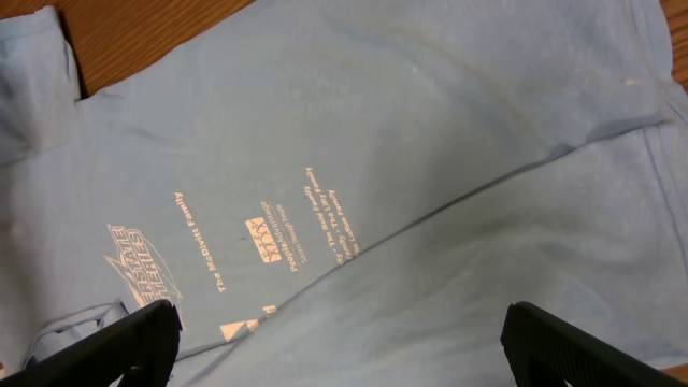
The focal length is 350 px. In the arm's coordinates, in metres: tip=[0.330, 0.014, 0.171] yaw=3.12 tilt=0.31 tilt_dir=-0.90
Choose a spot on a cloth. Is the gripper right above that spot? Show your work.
Cloth: pixel (261, 162)
Where the gripper would land: (389, 194)
Offset right in the image ≈ -0.104 m
Offset up in the image ≈ 0.022 m
Image right, in the arm's axes = (cos(yaw), sin(yaw)) = (cos(3.12), sin(3.12)) = (-1.000, 0.022)
Image up, in the arm's axes = (-sin(yaw), cos(yaw)) = (-0.022, -1.000)
Move = offset right · image right + offset up · image up = -0.104 · (-1.000, 0.022) + 0.022 · (-0.022, -1.000) = (0.104, -0.024) m
New position = tip + move = (0.330, 0.014) + (0.104, -0.024) = (0.434, -0.010) m
Distance to move = √(0.104² + (-0.024)²) = 0.107 m
Lined up (within 0.02 m)? 0.107 ≥ 0.02, so no
